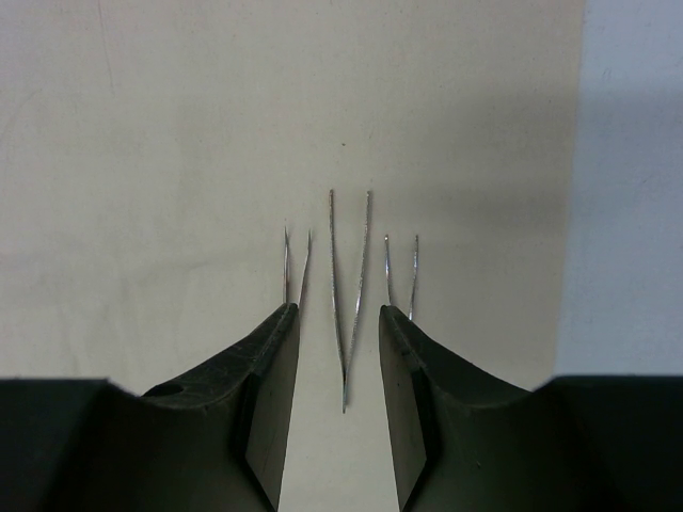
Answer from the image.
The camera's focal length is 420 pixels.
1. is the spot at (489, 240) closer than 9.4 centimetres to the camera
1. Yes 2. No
2
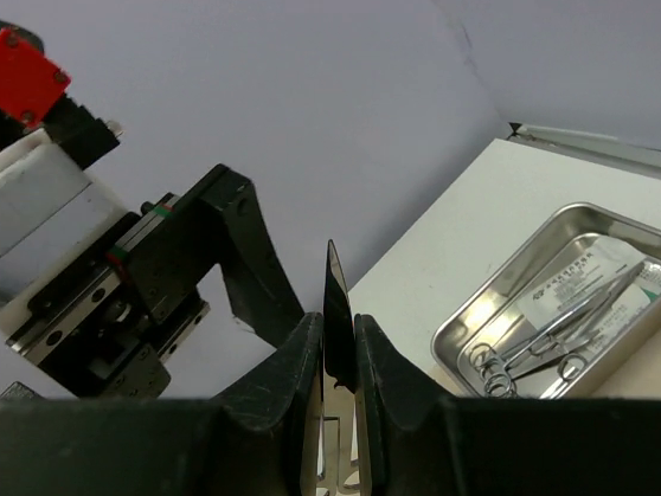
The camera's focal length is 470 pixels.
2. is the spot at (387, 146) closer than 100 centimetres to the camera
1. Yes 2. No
1
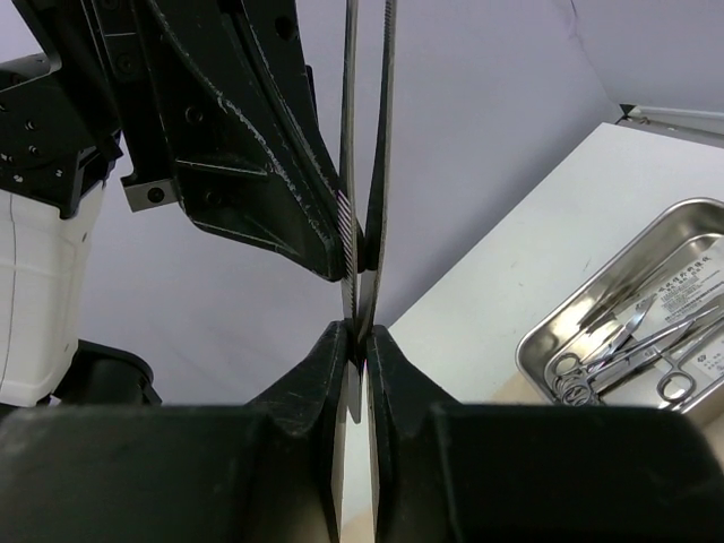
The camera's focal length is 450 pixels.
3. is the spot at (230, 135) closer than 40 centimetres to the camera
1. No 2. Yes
2
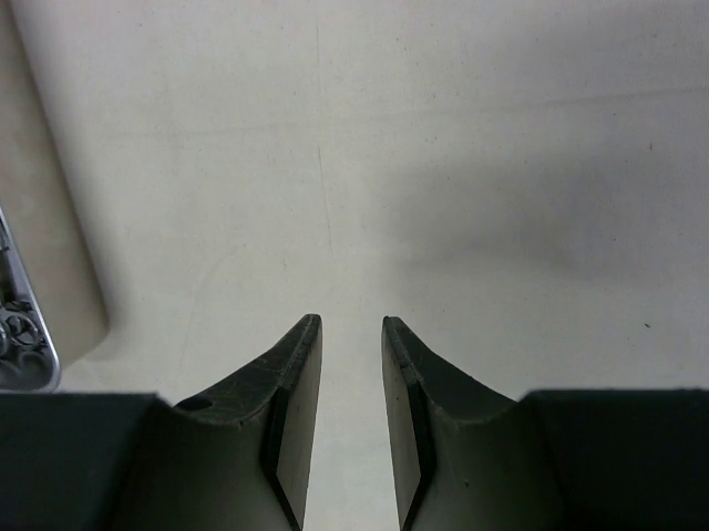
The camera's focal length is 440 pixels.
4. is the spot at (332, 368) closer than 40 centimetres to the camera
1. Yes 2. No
1
